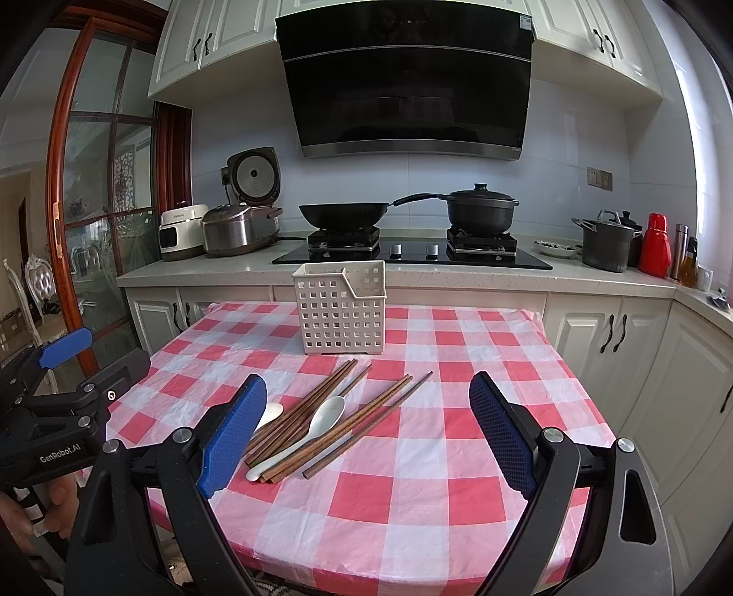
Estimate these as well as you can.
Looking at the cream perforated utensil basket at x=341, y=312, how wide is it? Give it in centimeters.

I'd put it at 14.4 centimeters.

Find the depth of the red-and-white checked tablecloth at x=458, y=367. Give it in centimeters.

Approximately 44.0 centimeters.

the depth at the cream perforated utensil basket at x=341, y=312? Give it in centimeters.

I'd say 45.8 centimeters.

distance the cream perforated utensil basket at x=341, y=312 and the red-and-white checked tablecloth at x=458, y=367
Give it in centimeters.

Estimated: 21.2 centimeters.

